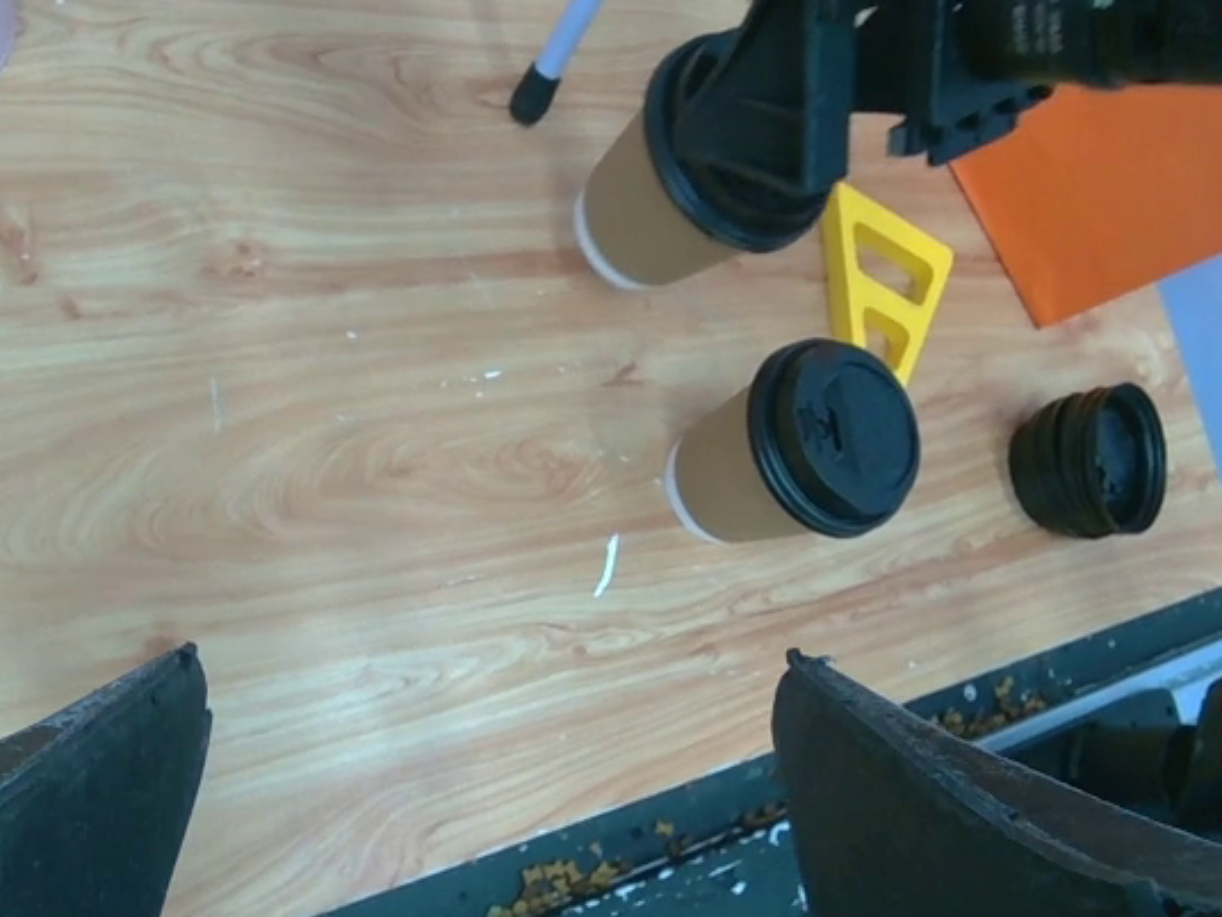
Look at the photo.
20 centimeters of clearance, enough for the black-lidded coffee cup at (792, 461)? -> yes
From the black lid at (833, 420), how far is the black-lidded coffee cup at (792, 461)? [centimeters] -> 3.2 centimeters
